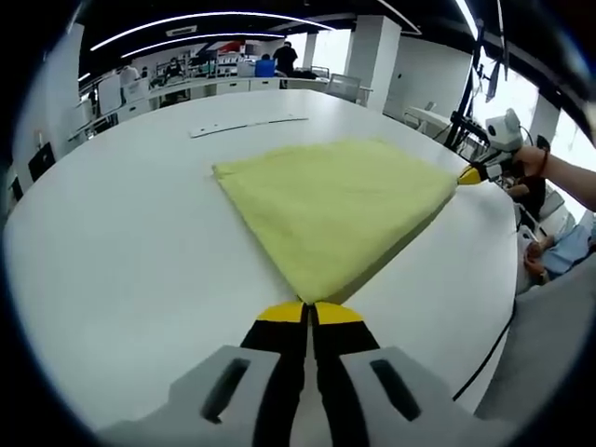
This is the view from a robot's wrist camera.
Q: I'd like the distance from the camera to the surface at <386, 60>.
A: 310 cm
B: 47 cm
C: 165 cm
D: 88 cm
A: A
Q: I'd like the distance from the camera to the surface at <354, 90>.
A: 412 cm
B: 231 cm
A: B
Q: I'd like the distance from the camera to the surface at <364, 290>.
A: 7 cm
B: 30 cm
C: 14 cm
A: C
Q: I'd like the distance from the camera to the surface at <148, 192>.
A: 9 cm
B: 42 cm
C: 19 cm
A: C
